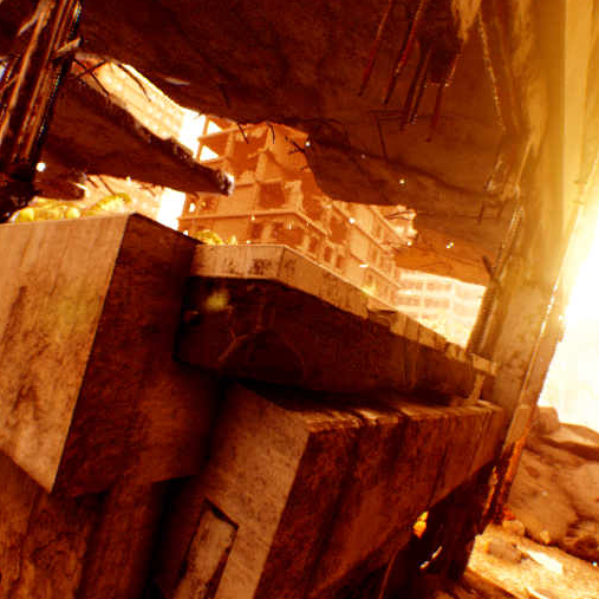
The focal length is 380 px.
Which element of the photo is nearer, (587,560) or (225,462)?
(225,462)

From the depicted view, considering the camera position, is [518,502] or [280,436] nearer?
[280,436]

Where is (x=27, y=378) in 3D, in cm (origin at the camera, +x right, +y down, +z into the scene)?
(-74, 22, 105)

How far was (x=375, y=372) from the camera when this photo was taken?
1444 millimetres

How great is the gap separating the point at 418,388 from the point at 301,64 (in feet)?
10.8

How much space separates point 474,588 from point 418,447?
4498 mm

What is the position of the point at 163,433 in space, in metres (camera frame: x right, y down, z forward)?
(-0.38, 0.38, 1.08)

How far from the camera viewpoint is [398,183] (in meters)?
5.61

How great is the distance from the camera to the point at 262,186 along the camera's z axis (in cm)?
3480

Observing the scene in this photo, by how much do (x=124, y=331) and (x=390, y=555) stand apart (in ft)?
7.94

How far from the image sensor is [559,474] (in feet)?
32.8

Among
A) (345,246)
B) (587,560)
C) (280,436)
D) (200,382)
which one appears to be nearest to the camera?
(280,436)

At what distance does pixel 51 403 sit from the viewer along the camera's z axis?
0.94 metres

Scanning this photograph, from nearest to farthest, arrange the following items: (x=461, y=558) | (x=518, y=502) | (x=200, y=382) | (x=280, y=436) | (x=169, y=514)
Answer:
(x=280, y=436) → (x=200, y=382) → (x=169, y=514) → (x=461, y=558) → (x=518, y=502)

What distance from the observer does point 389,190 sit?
19.8ft

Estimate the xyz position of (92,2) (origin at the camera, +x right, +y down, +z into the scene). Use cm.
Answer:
(-197, -283, 360)

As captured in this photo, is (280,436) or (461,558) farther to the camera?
(461,558)

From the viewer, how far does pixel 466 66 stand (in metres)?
3.05

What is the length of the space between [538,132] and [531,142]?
152mm

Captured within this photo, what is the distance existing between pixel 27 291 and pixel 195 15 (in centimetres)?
349

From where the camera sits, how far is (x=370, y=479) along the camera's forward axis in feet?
4.96

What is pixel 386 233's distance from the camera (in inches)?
1861

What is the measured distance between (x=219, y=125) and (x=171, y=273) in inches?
1877
